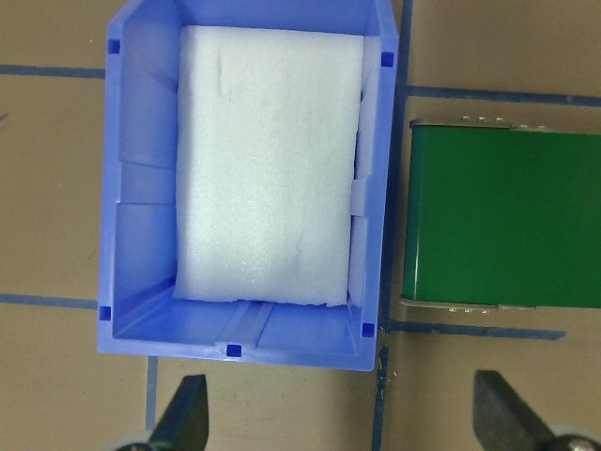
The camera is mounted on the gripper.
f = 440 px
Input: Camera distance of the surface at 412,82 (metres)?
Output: about 0.431 metres
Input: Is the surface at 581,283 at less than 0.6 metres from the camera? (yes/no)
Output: yes
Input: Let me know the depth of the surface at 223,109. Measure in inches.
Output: about 16.0 inches
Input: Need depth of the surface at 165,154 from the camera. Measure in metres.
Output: about 0.389 metres
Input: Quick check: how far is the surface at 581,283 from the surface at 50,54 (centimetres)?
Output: about 54.3 centimetres
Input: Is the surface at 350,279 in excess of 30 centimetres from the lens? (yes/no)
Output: yes
